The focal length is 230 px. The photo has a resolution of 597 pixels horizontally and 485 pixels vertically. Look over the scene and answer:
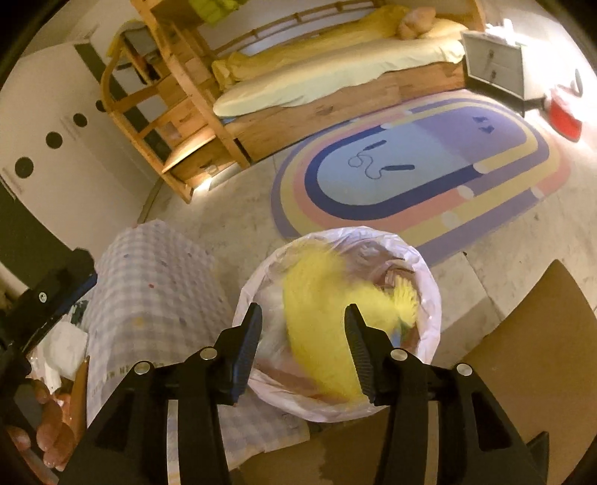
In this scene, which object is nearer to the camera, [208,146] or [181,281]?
[181,281]

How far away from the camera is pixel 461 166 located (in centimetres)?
63.1

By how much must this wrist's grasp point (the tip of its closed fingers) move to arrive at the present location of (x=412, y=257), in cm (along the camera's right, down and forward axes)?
(13.7, -3.3, 13.7)

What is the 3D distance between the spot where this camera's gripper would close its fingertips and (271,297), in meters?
0.233

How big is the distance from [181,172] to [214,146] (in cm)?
28.7

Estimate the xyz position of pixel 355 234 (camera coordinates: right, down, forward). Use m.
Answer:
(0.079, -0.028, 0.333)

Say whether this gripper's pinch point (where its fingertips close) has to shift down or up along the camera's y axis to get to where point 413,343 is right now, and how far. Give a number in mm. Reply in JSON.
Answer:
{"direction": "down", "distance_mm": 66}

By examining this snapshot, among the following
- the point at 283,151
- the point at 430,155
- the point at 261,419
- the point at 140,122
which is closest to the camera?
the point at 261,419

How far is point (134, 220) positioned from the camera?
1486mm

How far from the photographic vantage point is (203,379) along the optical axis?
0.206 ft

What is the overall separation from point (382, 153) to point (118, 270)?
92.4 centimetres

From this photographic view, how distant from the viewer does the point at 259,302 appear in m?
0.338

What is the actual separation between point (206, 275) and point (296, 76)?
3.283 feet

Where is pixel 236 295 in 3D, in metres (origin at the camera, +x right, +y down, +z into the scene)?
(-0.212, 0.134, 0.724)

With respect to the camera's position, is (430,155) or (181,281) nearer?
(181,281)

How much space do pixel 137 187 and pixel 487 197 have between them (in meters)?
2.321

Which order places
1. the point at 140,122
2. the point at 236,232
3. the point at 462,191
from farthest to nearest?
the point at 140,122 → the point at 236,232 → the point at 462,191

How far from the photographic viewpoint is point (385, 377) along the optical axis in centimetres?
6.9

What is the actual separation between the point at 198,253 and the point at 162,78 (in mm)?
1673

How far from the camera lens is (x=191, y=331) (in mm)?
300

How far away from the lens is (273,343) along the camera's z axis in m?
0.324

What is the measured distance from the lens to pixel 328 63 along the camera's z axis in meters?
0.871

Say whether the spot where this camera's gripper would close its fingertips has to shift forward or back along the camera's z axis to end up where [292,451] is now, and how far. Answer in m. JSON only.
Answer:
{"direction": "forward", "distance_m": 0.040}

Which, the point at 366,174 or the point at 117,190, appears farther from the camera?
the point at 117,190

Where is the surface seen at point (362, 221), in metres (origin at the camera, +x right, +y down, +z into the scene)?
(0.184, -0.098, 0.680)

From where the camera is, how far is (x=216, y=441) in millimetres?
43

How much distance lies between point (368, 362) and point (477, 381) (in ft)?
0.150
